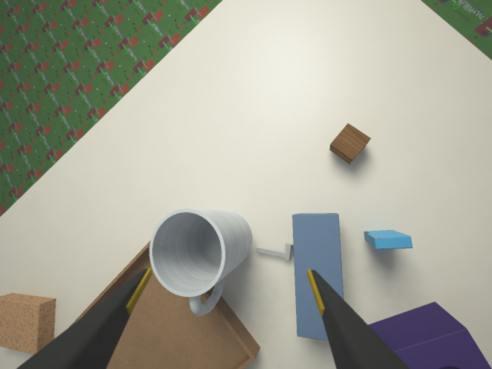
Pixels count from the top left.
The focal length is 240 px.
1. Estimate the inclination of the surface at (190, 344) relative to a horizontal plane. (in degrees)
0°
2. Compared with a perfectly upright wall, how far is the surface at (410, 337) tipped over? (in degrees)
0°
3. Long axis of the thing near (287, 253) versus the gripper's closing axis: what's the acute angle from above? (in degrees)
8°
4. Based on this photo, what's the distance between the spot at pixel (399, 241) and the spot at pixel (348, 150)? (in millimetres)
95 millimetres
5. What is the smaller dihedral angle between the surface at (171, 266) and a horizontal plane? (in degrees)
88°
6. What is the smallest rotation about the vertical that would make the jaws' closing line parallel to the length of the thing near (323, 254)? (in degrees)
88°
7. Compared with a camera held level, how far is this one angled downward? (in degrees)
72°
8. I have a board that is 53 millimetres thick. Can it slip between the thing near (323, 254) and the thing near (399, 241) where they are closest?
no
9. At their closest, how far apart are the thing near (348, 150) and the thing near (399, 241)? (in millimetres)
73 millimetres
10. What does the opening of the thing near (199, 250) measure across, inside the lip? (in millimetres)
69 millimetres
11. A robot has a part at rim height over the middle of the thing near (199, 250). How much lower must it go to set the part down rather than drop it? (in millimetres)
91 millimetres
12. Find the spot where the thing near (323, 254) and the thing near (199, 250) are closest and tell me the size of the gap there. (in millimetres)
52 millimetres
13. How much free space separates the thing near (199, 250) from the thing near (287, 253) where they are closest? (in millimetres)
8 millimetres
